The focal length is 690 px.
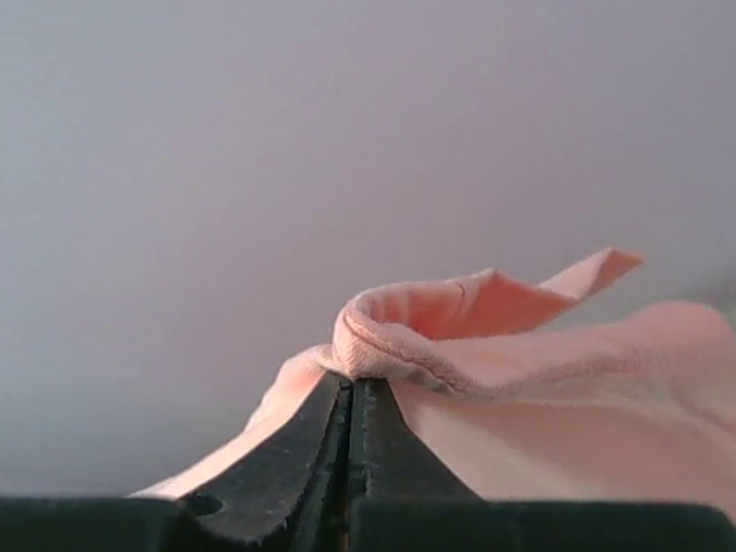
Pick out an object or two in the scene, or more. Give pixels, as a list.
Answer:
- bunched pink hem [411, 334]

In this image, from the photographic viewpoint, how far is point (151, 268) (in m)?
0.57

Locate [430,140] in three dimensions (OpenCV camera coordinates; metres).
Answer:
(0.041, -0.089, 0.454)

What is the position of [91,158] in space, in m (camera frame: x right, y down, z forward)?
(-0.187, -0.080, 0.471)

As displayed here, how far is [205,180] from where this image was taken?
1.599ft

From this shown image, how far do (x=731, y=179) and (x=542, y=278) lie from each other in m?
0.16

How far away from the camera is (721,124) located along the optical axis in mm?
439

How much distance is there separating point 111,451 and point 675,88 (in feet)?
2.64

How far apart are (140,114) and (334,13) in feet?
0.47

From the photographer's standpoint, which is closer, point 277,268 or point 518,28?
point 518,28

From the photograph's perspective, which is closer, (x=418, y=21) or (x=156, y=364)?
(x=418, y=21)

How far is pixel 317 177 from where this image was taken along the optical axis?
0.48 meters

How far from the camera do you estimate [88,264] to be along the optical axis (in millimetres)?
567

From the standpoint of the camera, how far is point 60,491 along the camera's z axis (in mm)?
976

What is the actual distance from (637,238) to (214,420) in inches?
20.66

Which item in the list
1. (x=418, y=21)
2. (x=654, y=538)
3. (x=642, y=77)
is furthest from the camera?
(x=642, y=77)

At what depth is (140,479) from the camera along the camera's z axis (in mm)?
1000

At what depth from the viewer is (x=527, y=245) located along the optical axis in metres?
0.54
